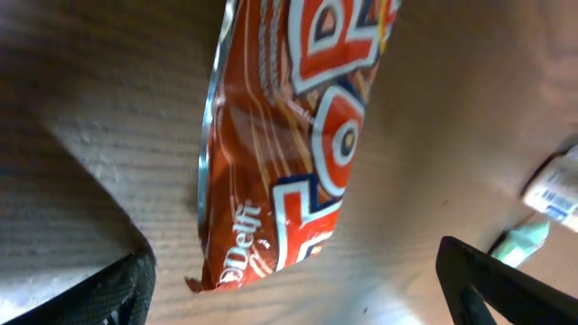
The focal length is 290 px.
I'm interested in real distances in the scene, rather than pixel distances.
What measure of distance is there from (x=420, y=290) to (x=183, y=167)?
1.027 feet

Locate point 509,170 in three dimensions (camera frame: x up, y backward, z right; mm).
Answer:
(-8, -266, 205)

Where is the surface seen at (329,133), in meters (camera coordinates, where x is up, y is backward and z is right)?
(0.008, -0.079, 0.011)

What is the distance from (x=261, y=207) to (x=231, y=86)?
0.033 m

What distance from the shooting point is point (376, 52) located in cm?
8.0

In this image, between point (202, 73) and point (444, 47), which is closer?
point (202, 73)

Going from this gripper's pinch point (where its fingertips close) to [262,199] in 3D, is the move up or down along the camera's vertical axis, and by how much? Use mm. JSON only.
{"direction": "up", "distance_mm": 24}

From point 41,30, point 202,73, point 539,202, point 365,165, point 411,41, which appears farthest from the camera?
point 539,202

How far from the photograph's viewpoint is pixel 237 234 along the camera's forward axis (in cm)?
8.3

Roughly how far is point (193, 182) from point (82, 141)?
3.2cm

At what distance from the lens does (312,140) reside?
3.05 inches

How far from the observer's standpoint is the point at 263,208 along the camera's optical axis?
0.081 metres

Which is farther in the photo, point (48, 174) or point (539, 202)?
point (539, 202)

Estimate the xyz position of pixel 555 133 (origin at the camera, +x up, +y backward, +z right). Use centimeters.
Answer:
(2.8, -28.4, 26.4)

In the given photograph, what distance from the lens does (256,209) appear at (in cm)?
8.1

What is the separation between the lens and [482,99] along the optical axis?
168 mm

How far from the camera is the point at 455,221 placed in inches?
10.08

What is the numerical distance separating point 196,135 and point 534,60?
0.208 meters

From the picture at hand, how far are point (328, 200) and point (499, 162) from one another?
0.741ft

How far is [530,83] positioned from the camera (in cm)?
19.3

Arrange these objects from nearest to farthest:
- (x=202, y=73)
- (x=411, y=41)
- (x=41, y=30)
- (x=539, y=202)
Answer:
(x=41, y=30), (x=202, y=73), (x=411, y=41), (x=539, y=202)

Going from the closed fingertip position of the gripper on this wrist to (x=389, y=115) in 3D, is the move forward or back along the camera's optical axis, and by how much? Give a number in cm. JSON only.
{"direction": "forward", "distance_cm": 3.4}

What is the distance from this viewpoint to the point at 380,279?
230 mm

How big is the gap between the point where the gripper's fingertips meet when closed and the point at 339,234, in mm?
70

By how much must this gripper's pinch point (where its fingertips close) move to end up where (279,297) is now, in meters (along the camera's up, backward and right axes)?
(-0.039, -0.064, -0.004)

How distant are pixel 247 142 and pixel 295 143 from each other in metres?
0.013
